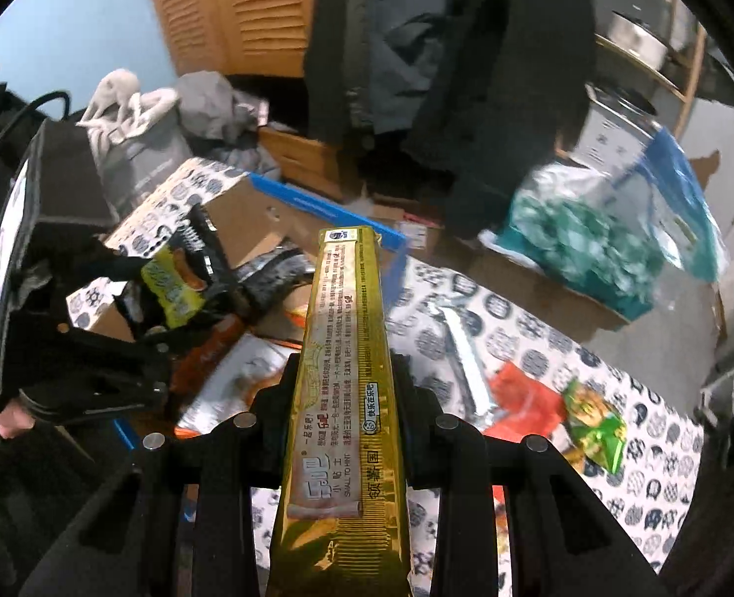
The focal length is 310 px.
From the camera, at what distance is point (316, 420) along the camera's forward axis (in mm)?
82

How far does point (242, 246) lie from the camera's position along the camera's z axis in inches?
15.63

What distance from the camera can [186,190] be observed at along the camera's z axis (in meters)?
0.487

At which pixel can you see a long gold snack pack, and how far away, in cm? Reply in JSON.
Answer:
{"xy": [346, 389], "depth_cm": 9.1}

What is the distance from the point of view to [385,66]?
43.4cm

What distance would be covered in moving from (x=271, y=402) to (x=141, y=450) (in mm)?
45

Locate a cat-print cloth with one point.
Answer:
[656,503]

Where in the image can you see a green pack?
(596, 423)

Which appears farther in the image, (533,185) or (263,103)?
(263,103)

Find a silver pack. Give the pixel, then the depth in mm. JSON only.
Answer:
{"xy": [463, 354], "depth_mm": 308}

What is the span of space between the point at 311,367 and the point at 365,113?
1.922ft

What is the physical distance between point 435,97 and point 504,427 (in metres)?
0.539

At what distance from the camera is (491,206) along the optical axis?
0.429 meters

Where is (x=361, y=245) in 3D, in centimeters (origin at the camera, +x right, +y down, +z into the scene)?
(-0.3, -2.7, 15.3)

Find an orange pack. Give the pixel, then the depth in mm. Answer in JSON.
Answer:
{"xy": [522, 404], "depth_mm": 288}

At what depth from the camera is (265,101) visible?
0.826 m

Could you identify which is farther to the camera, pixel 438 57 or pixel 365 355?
pixel 438 57

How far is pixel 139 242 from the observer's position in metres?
0.431

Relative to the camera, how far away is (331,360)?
0.100 m

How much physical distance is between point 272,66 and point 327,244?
77.3cm

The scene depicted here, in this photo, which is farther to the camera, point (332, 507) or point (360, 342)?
point (360, 342)

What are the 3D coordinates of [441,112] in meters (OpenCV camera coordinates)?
(0.146, -0.346, 0.486)
